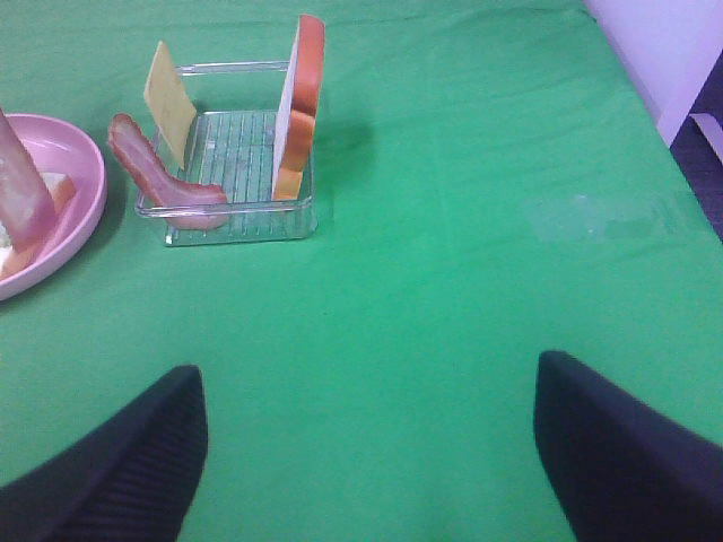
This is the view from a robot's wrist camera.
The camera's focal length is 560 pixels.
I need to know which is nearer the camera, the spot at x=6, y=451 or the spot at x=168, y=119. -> the spot at x=6, y=451
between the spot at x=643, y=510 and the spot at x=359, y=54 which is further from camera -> the spot at x=359, y=54
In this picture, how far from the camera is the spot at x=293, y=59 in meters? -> 0.42 m
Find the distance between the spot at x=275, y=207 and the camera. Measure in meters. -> 0.44 m
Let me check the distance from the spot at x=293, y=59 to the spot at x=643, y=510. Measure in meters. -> 0.39 m
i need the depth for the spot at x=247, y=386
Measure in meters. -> 0.38 m
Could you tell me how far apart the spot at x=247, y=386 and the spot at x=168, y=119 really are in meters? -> 0.25 m
